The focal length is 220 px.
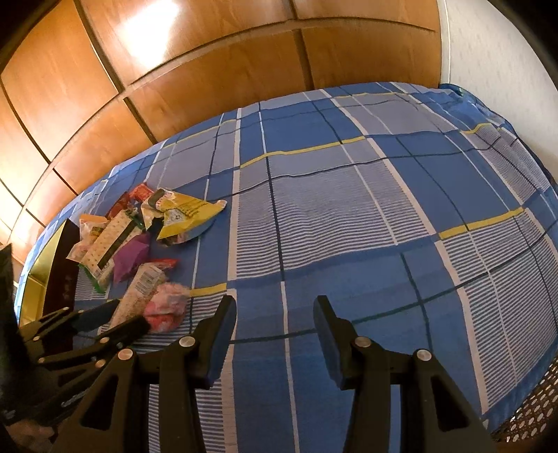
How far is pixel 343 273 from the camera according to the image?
0.487 feet

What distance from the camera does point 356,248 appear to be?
0.157 metres

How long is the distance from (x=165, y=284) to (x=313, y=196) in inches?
6.09

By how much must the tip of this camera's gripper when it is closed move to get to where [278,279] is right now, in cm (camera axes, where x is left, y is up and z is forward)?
(-0.1, 0.9, 3.0)

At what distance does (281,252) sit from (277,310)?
0.155 ft

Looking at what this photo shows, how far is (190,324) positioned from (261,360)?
0.067 meters

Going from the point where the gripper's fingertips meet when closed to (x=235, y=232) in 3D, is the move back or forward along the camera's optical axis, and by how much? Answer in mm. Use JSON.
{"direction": "forward", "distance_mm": 67}

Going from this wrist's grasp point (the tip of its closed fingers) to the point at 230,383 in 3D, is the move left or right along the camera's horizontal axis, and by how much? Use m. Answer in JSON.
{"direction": "left", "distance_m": 0.031}

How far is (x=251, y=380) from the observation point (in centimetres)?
11.9

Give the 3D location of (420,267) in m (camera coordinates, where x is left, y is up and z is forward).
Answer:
(-0.109, -0.018, 0.134)

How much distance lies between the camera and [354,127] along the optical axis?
250mm

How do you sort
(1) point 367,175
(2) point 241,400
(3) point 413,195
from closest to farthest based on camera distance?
(2) point 241,400 < (3) point 413,195 < (1) point 367,175

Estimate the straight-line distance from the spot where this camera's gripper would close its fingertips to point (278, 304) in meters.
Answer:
0.019

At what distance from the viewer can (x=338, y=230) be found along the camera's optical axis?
169mm

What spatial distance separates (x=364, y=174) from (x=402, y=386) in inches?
7.61

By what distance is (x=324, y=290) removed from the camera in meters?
0.145

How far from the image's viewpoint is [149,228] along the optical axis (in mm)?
233

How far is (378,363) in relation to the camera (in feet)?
0.206

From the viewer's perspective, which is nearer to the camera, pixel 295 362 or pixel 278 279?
pixel 295 362

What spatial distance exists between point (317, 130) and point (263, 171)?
0.106 meters

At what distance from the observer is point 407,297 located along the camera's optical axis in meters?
0.125

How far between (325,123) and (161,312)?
302 millimetres

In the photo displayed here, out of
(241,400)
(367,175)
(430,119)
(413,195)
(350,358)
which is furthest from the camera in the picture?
(430,119)

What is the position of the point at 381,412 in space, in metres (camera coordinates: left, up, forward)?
(-0.031, -0.049, 0.042)

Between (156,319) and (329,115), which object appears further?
(329,115)

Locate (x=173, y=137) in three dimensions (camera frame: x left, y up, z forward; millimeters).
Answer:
(217, 227, 383)

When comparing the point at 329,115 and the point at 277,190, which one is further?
the point at 329,115
